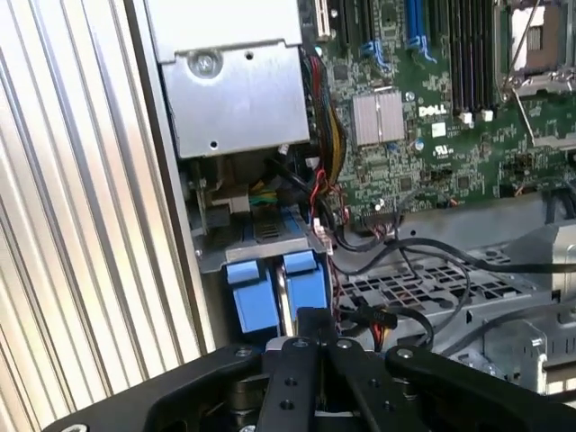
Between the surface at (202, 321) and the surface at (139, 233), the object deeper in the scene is the surface at (139, 233).
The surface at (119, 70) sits 31cm from the camera.
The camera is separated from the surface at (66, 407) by 37cm.
